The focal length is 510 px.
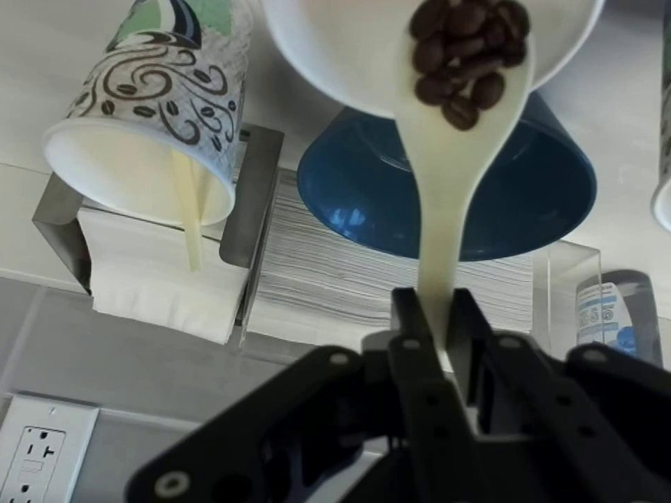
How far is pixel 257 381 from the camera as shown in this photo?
0.483 m

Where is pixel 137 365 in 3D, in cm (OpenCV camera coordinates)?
(-17.9, 10.3, 46.5)

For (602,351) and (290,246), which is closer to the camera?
(602,351)

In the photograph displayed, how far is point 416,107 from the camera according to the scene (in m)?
0.161

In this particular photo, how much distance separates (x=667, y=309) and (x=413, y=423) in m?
0.615

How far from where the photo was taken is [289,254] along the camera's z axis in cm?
40.3

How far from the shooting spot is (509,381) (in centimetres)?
10.8

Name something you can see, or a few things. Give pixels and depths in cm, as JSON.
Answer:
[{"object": "outlet", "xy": [35, 456], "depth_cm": 42.0}, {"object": "cup beneath", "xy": [360, 194], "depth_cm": 37.3}, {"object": "spoon", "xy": [443, 209], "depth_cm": 15.9}]

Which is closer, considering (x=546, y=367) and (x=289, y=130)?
(x=546, y=367)

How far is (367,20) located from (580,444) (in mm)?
145

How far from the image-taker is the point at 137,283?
432mm

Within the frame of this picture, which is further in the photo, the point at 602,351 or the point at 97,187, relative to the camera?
the point at 97,187

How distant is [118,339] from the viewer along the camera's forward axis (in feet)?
1.540

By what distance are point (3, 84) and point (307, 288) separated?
0.274m

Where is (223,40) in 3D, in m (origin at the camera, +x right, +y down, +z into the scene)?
(-0.055, -0.104, 0.254)

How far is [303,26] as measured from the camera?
0.519 ft

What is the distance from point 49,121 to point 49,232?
0.138 meters

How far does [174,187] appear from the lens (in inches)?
10.99
